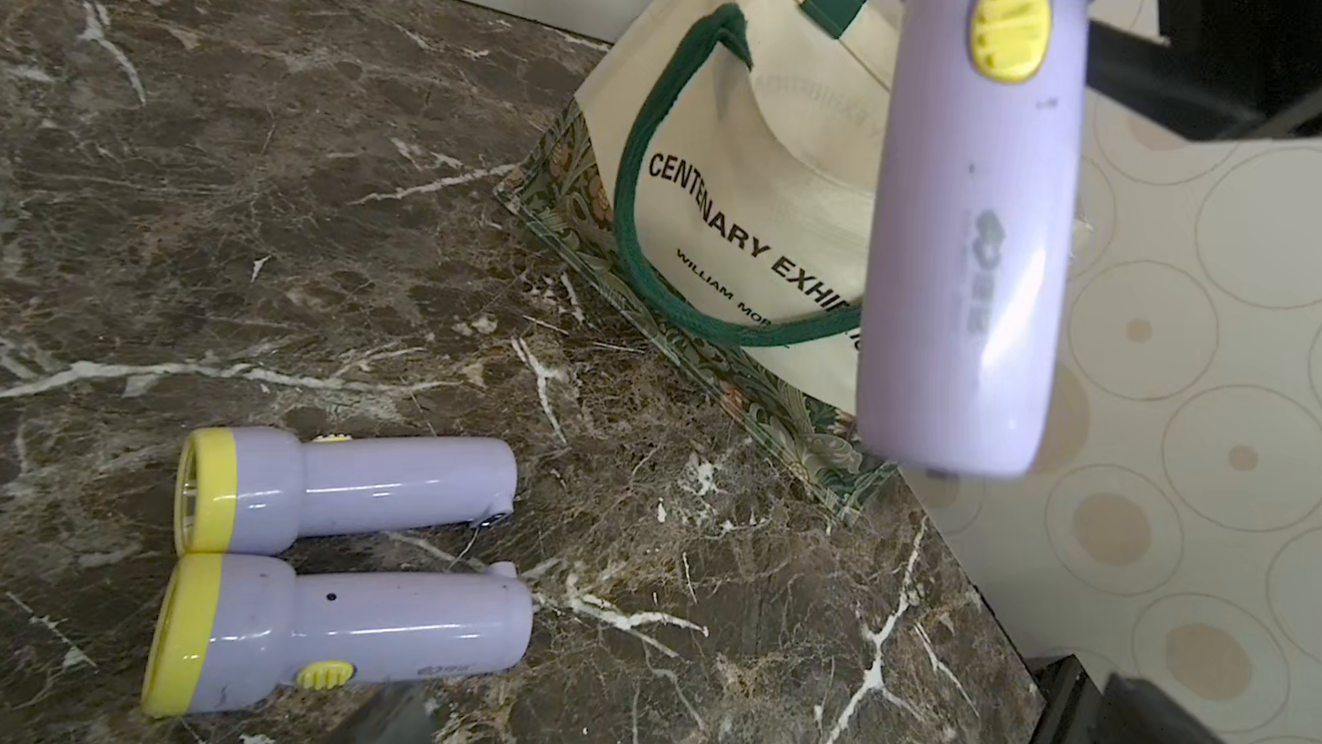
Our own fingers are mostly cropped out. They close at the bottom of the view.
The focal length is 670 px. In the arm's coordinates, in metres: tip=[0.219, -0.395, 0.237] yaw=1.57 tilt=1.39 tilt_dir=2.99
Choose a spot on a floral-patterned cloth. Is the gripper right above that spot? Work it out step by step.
Floral-patterned cloth: pixel (552, 193)
Spot straight below the gripper: below the image
Offset right in the image: about -0.032 m
Offset up in the image: about 0.378 m
Image right, in the arm's axes = (cos(yaw), sin(yaw)) = (cos(1.57), sin(1.57)) = (0.001, 1.000)
Image up, in the arm's axes = (-sin(yaw), cos(yaw)) = (-1.000, 0.001)
Move = offset right * image right + offset up * image up = -0.032 * (0.001, 1.000) + 0.378 * (-1.000, 0.001) = (-0.378, -0.032) m
Goal = tip + move = (0.219, -0.395) + (-0.378, -0.032) = (-0.159, -0.427) m
Distance to move = sqrt((-0.378)^2 + (-0.032)^2) = 0.379 m
Lined up (within 0.02 m)? 0.379 >= 0.02, so no
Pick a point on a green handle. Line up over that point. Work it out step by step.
Green handle: pixel (719, 30)
Spot straight below the gripper: below the image
Offset right in the image: about -0.013 m
Offset up in the image: about 0.293 m
Image right, in the arm's axes = (cos(yaw), sin(yaw)) = (cos(1.57), sin(1.57)) = (0.001, 1.000)
Image up, in the arm's axes = (-sin(yaw), cos(yaw)) = (-1.000, 0.001)
Move = offset right * image right + offset up * image up = -0.013 * (0.001, 1.000) + 0.293 * (-1.000, 0.001) = (-0.293, -0.013) m
Goal = tip + move = (0.219, -0.395) + (-0.293, -0.013) = (-0.074, -0.408) m
Distance to move = sqrt((-0.293)^2 + (-0.013)^2) = 0.293 m
Lined up before moving (within 0.02 m)? 0.293 >= 0.02, so no
